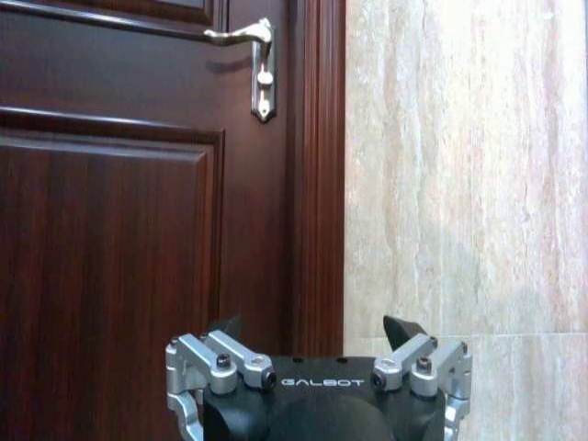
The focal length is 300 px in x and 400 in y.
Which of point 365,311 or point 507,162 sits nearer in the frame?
point 365,311

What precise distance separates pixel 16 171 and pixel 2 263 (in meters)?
0.109

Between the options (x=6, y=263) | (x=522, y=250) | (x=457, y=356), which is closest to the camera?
(x=457, y=356)

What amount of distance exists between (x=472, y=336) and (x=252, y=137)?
457 millimetres

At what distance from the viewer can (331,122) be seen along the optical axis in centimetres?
45.4

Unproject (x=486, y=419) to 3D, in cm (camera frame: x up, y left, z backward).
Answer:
(-24.1, -31.2, -49.2)

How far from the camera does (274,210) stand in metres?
0.545

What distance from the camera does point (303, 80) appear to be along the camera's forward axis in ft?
1.534

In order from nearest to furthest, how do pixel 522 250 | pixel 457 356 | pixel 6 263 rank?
pixel 457 356 → pixel 6 263 → pixel 522 250

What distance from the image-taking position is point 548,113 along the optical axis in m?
0.542

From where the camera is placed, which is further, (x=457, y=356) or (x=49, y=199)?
(x=49, y=199)

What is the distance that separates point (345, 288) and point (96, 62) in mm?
496

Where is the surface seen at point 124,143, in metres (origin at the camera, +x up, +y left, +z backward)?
(0.103, 0.292, -0.501)

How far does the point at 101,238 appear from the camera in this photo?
0.490 metres

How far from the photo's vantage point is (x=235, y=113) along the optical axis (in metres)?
0.539

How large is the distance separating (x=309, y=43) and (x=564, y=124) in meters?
0.486

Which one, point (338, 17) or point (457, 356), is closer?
point (457, 356)

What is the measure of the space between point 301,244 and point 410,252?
0.584 feet

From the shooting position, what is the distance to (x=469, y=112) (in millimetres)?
514

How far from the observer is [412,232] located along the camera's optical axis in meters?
0.485

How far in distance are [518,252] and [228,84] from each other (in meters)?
0.559

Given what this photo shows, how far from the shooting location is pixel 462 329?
0.492 m

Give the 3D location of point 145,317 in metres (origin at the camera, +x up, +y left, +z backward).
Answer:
(-0.116, 0.255, -0.501)
